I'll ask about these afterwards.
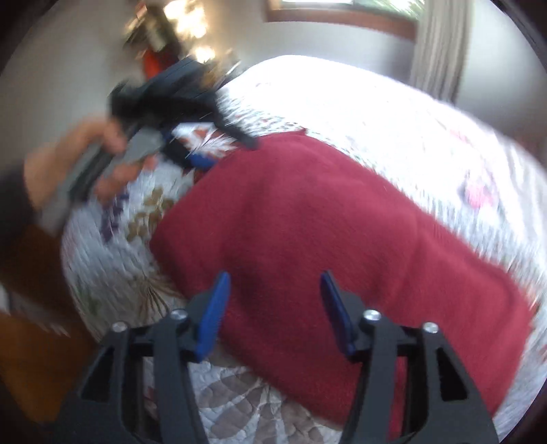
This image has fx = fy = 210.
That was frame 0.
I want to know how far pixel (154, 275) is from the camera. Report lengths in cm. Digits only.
21.9
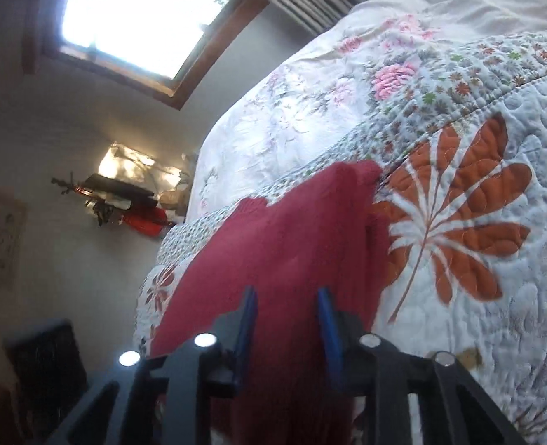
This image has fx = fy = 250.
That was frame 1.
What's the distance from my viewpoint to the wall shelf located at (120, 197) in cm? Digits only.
202.1
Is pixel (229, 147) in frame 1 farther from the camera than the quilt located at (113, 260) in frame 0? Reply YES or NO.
YES
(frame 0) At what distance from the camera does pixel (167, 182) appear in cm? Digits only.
26.7
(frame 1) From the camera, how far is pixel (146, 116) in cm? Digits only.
212.7
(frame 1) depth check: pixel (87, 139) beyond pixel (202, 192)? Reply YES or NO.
YES
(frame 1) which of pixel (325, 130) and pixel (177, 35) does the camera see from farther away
pixel (177, 35)
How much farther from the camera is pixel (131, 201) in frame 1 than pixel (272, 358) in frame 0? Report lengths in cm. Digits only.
195.9
